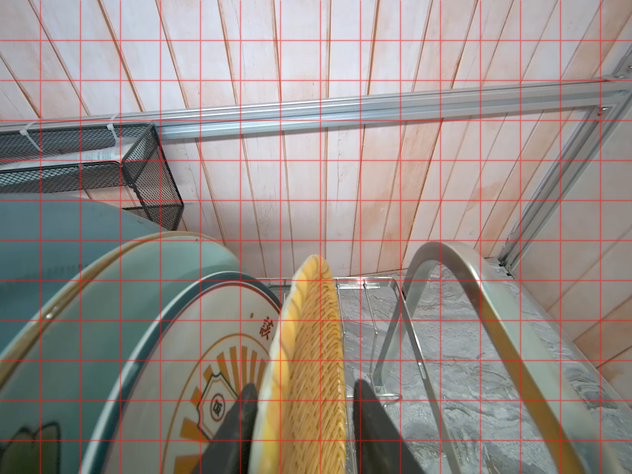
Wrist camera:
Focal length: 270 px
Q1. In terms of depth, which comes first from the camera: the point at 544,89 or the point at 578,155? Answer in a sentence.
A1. The point at 544,89 is closest.

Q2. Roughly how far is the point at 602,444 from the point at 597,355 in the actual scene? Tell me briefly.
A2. Just about 68.9 cm.

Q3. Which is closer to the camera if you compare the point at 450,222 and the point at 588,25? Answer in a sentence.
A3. The nearer one is the point at 588,25.

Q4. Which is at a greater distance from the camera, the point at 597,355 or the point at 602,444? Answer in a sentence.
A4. That's the point at 597,355.

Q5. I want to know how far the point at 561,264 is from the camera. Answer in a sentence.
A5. That's 61.0 cm.

